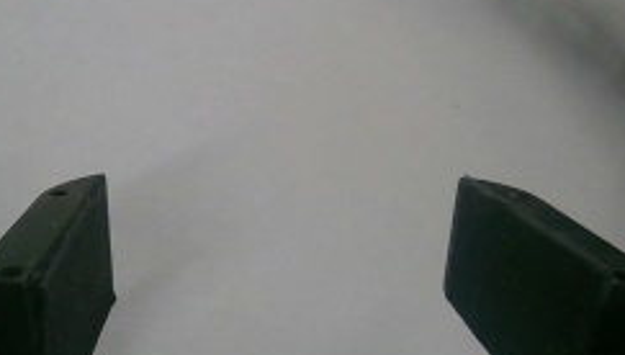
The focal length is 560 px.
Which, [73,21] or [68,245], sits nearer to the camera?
[68,245]

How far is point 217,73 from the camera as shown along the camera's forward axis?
0.20 m

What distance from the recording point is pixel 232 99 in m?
0.20

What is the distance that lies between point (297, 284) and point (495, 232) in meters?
0.09

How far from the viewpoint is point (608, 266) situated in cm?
7.9

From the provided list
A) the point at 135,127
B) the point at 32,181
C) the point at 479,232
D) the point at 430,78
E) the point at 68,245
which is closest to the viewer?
the point at 68,245

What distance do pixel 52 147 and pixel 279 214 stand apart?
0.07m

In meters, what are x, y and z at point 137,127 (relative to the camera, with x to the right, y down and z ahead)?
(-0.055, -0.016, 0.169)

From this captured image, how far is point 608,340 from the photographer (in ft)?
0.26

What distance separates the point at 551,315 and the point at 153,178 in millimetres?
115

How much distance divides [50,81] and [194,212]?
0.06 m

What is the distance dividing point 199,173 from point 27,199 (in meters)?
0.05

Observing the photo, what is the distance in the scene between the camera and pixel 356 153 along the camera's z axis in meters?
0.22

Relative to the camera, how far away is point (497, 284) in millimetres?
99

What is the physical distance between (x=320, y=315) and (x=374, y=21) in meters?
0.15

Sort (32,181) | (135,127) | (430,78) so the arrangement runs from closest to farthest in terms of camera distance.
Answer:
1. (32,181)
2. (135,127)
3. (430,78)

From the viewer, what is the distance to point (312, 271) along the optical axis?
0.18m

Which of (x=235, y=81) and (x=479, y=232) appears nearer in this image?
(x=479, y=232)

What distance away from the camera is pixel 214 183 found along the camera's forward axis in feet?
0.58

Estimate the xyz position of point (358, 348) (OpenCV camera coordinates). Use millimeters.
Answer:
(14, 54, 177)

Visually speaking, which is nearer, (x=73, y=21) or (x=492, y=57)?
(x=73, y=21)

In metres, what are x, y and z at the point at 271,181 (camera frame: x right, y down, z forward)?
(-0.015, 0.001, 0.190)

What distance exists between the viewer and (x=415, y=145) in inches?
9.57
